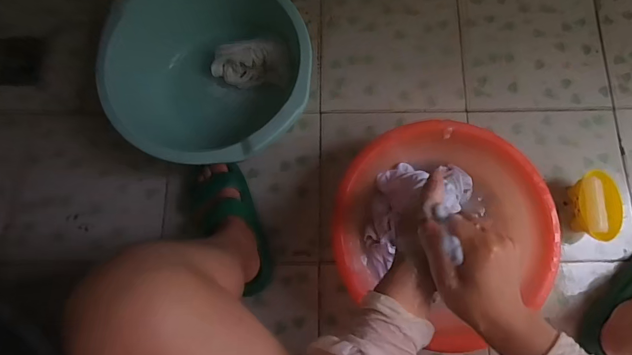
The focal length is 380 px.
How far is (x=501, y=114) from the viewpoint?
0.744 metres

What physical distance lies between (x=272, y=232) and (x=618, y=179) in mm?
678

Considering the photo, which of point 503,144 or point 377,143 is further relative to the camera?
point 377,143

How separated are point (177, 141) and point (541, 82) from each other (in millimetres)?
741

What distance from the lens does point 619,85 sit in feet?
2.395

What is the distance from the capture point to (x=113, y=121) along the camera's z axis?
651mm

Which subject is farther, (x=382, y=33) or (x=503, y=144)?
(x=382, y=33)

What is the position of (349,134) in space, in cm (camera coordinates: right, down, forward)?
(6.9, -8.9, 76.2)

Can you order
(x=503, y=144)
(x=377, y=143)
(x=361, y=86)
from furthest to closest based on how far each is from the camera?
(x=361, y=86), (x=377, y=143), (x=503, y=144)

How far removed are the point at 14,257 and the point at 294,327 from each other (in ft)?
2.393

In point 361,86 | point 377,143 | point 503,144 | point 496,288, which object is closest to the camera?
point 496,288

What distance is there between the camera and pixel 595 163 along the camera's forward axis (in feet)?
2.317

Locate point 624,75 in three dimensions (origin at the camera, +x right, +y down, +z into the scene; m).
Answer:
(0.645, -0.213, 0.734)

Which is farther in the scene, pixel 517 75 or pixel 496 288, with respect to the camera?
pixel 517 75

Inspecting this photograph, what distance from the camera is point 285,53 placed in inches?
29.38

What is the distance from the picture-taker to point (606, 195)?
657 mm

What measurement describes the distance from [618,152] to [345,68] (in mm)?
574

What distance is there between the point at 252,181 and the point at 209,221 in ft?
0.356

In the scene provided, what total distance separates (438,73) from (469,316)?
1.862 ft

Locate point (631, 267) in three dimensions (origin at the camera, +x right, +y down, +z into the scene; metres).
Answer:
(0.584, 0.166, 0.660)

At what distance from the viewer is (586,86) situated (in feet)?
2.419

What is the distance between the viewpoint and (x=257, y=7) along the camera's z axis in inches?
27.86

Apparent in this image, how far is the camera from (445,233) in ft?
1.090
